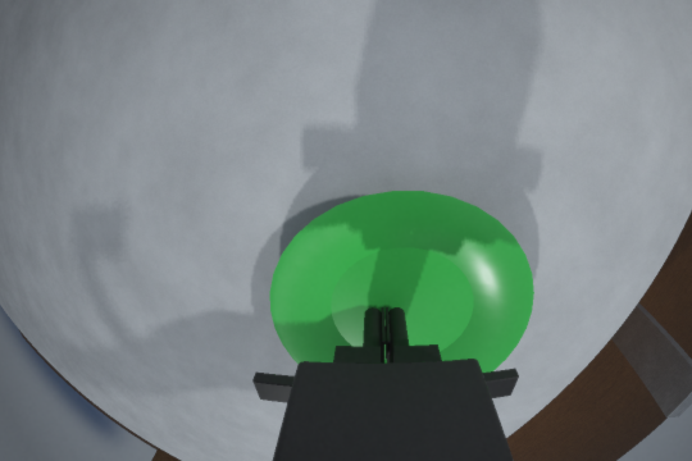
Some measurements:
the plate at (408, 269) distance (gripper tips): 33 mm.
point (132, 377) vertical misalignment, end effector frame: 133 mm down.
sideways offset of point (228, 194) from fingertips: 82 mm left.
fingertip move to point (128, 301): 206 mm left; 16 mm down; 20 mm forward.
